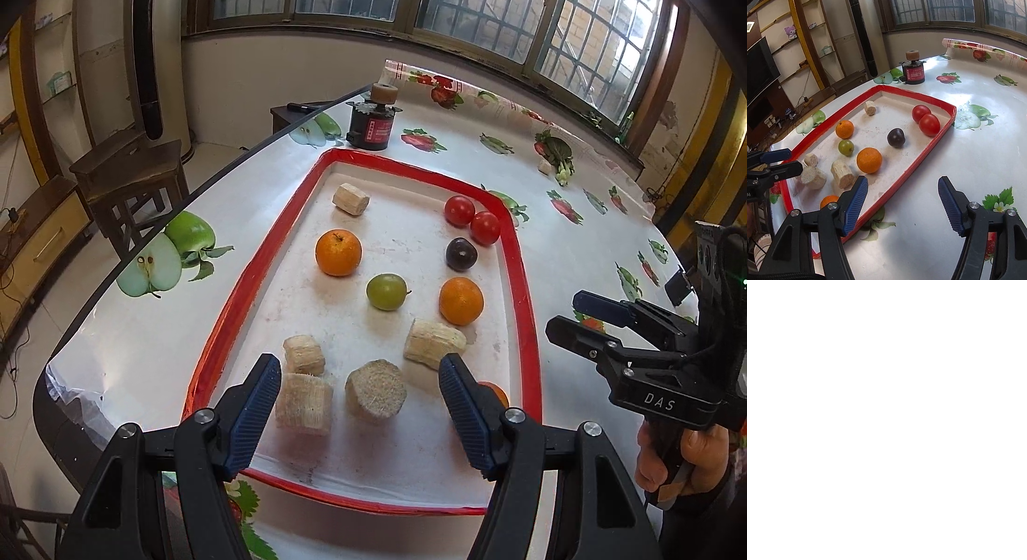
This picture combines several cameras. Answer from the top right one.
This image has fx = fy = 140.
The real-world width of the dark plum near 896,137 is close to 27mm.
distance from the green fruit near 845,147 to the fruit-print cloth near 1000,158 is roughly 233mm
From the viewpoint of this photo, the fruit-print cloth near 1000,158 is 164mm away.
